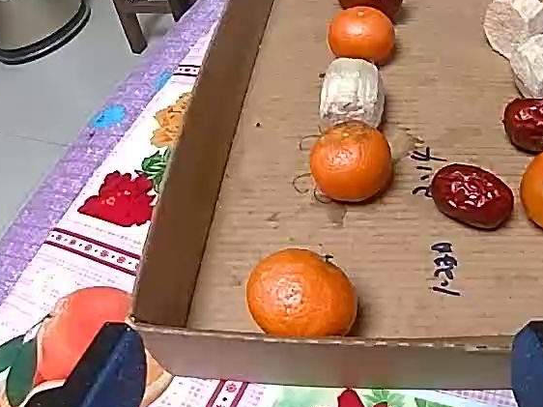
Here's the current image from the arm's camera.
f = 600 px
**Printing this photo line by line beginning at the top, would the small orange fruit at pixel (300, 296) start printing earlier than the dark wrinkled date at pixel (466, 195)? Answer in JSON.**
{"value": "no"}

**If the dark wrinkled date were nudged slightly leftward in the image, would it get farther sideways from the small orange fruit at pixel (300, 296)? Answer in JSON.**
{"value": "no"}

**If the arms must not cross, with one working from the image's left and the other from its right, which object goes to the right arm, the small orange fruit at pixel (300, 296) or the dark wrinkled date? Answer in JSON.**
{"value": "the dark wrinkled date"}

